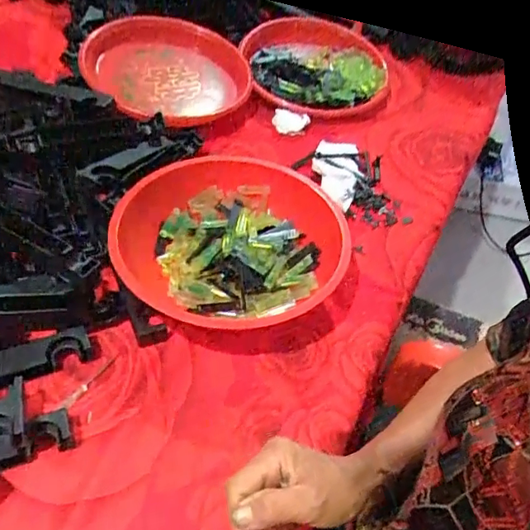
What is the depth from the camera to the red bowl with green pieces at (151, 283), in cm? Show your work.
Edge pixels: (106, 243), (352, 242)
Real span across the line of sight ~ 27.1 cm
Span in the image = sqrt((352 - 106)**2 + (243 - 242)**2) = 246 px
Focal length ~ 520 px
Depth = focal length * real span / span in the image = 520 * 27.1 / 246 = 57.3 cm
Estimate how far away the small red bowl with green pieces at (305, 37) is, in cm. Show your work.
Edge pixels: (239, 43), (389, 92)
Real span across the line of sight ~ 25.3 cm
Span in the image = sqrt((389 - 239)**2 + (92 - 43)**2) = 158 px
Depth = focal length * real span / span in the image = 520 * 25.3 / 158 = 83.3 cm
